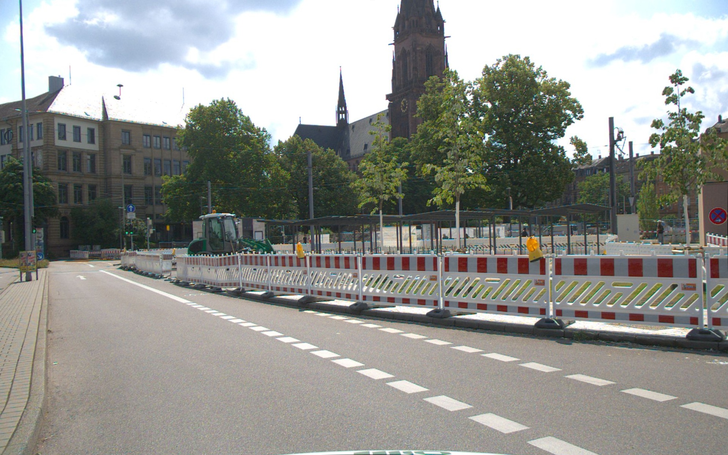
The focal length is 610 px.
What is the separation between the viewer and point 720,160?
1622 cm

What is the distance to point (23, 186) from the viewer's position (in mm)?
76855

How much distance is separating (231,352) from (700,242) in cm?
1538

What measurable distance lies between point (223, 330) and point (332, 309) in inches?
134

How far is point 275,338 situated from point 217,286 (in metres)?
11.5

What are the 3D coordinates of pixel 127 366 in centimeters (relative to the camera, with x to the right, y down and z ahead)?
(-292, 164, 739)

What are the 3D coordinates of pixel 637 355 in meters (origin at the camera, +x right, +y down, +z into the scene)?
(3.24, 1.52, 7.42)

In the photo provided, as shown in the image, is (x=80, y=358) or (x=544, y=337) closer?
(x=80, y=358)

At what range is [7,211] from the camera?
79115 millimetres

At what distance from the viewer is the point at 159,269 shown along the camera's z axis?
98.2ft

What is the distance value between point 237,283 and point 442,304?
29.3 ft

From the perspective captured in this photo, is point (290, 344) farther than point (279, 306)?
No

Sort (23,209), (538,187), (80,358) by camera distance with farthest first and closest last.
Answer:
(23,209)
(538,187)
(80,358)

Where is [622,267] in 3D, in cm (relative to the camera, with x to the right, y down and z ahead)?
(368, 61, 891)

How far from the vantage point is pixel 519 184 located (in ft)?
249

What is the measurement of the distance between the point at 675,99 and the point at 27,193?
78.2 metres

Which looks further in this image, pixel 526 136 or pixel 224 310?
pixel 526 136

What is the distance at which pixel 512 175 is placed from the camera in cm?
6896

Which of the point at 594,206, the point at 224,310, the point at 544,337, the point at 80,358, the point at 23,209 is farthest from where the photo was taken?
the point at 23,209

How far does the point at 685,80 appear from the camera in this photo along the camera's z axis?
1648cm

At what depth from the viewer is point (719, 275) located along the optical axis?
333 inches

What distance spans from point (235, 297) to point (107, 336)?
697cm

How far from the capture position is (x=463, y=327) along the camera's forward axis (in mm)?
10137
